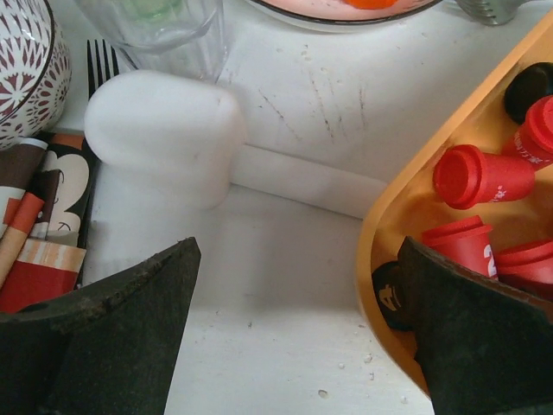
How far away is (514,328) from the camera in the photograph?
0.072m

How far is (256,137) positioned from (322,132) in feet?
0.143

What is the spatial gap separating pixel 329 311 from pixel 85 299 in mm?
132

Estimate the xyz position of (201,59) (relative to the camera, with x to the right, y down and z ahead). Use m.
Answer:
(-0.047, -0.094, 0.211)

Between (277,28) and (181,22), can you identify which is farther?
(277,28)

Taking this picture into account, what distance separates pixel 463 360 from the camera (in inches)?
3.58

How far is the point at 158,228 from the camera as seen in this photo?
20.3 centimetres

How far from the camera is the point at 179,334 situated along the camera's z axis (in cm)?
12.5

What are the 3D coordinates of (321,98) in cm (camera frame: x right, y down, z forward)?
(3.1, -7.5, 23.0)

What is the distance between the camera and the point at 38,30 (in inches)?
7.15

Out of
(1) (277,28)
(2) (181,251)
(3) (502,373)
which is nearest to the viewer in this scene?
(3) (502,373)

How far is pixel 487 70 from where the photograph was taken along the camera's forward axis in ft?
0.766

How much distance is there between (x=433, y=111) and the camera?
0.225 metres

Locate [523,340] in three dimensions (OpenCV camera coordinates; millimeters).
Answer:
(51, 27, 70)

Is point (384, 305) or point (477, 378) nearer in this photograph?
point (477, 378)

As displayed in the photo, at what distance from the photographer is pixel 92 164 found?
0.670ft

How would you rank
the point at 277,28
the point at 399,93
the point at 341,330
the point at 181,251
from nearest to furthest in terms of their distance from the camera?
the point at 181,251, the point at 341,330, the point at 399,93, the point at 277,28

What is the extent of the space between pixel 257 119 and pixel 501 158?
14.4 cm

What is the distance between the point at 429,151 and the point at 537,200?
0.107 metres

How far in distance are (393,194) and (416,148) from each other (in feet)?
0.318

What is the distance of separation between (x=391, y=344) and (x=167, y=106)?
157mm

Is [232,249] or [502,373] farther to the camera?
[232,249]

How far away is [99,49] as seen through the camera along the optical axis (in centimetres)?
23.3
